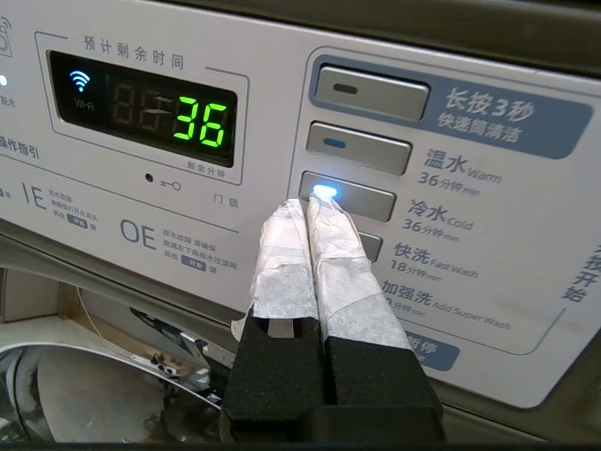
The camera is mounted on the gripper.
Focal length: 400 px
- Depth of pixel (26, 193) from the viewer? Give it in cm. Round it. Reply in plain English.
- The camera is separated from pixel (26, 193) by 21 cm.
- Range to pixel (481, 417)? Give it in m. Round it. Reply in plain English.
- Pixel (481, 417) appears at a camera distance of 0.20 m.
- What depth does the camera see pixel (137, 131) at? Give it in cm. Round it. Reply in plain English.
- The camera sees pixel (137, 131) at a depth of 17 cm.
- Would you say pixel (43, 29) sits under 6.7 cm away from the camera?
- no
